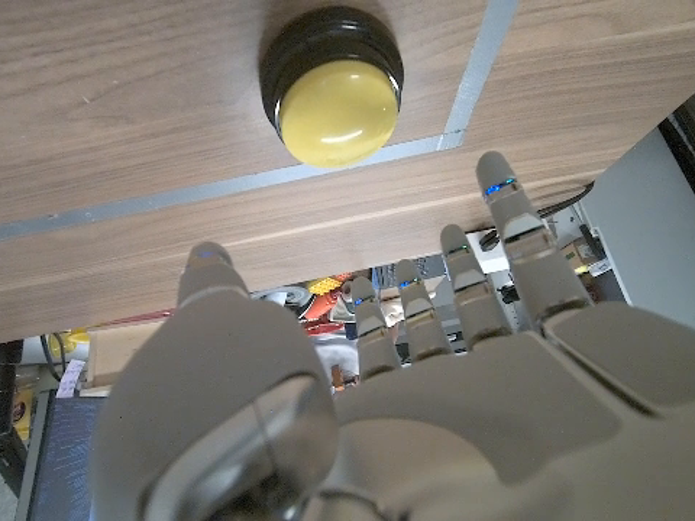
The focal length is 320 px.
range to the button near (330, 84)	17.0 cm
range to the spot at (678, 293)	121.8 cm
range to the spot at (73, 249)	30.9 cm
range to the spot at (183, 51)	17.1 cm
